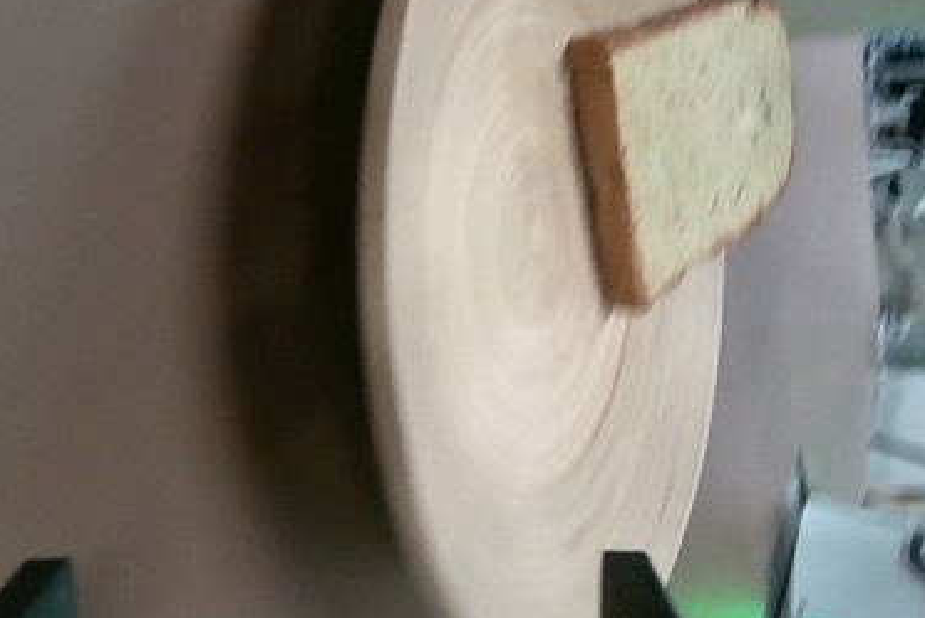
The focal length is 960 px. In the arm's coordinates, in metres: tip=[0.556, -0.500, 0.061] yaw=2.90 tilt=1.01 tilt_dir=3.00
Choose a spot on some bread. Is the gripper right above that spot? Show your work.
Bread: pixel (683, 93)
Spot straight below the gripper: (90, 521)
Error right in the image ~ 0.260 m
Error up in the image ~ 0.109 m
Image right, in the arm's axes = (cos(yaw), sin(yaw)) = (cos(2.90), sin(2.90)) = (-0.971, 0.239)
Image up, in the arm's axes = (-sin(yaw), cos(yaw)) = (-0.239, -0.971)
Move = error right * image right + error up * image up = 0.260 * (-0.971, 0.239) + 0.109 * (-0.239, -0.971) = (-0.279, -0.044) m
Target = tip + move = (0.556, -0.500) + (-0.279, -0.044) = (0.277, -0.544) m
Distance to move = sqrt((-0.279)**2 + (-0.044)**2) = 0.282 m
Lined up (within 0.02 m)? 0.282 >= 0.02, so no
